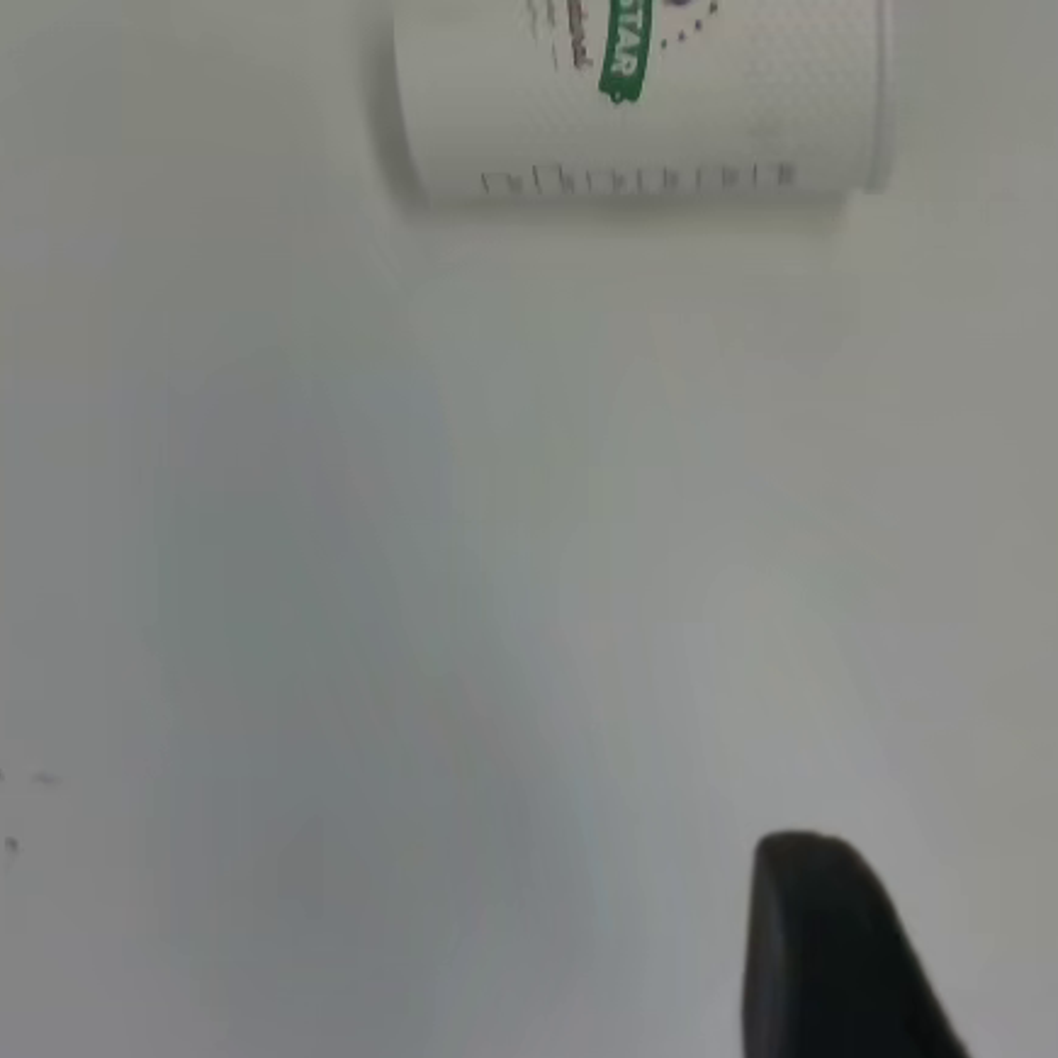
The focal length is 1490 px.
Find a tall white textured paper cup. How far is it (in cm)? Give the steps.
Position in the image: (533, 98)
Endpoints: (402, 100), (888, 100)
Span in the image = 888 - 402 = 486 px
Physical span ≈ 12.5 cm
Depth = focal length × physical span / span in the image = 1490 × 12.5 / 486 = 38.3 cm
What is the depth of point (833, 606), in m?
0.433
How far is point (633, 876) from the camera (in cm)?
42.4
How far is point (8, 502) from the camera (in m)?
0.442
